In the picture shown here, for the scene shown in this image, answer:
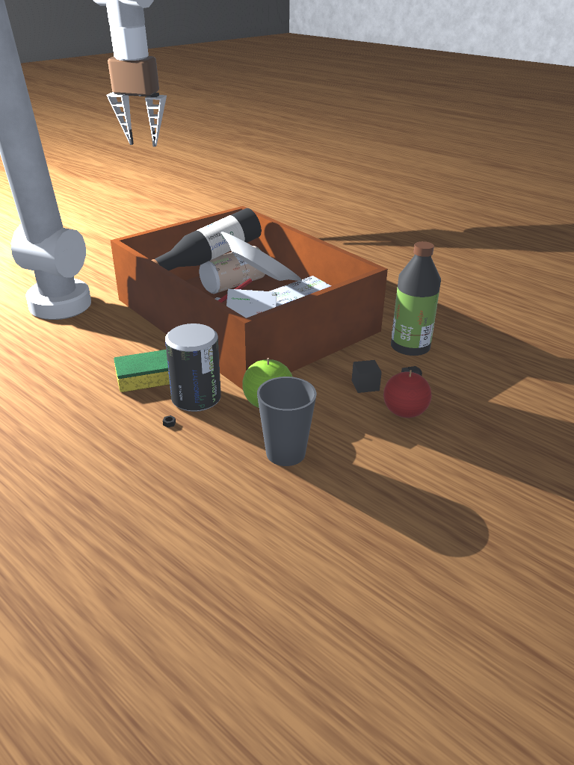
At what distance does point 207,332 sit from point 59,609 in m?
0.42

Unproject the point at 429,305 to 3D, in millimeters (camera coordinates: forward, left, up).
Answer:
(1047, -227, 122)

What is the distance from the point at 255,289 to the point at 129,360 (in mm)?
363

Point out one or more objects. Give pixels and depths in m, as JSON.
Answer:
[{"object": "can", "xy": [226, 273], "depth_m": 1.240}]

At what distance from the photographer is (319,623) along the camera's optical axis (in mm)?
662

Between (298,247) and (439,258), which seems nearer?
(298,247)

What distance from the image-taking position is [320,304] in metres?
1.02

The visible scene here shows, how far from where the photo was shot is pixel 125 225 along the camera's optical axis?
1.58 meters

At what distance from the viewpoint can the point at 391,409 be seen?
0.94m

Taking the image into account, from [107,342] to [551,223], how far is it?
3.729ft

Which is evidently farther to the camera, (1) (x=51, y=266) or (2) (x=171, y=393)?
(1) (x=51, y=266)

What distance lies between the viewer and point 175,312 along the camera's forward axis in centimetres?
108.8

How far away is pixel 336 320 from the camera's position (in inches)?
41.97

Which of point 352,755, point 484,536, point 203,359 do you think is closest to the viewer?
point 352,755

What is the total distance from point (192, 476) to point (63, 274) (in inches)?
20.00

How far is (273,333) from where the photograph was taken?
0.98 metres

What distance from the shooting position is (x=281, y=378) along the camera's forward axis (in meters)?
0.85

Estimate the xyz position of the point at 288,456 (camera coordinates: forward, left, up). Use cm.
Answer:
(84.9, -0.2, -9.6)
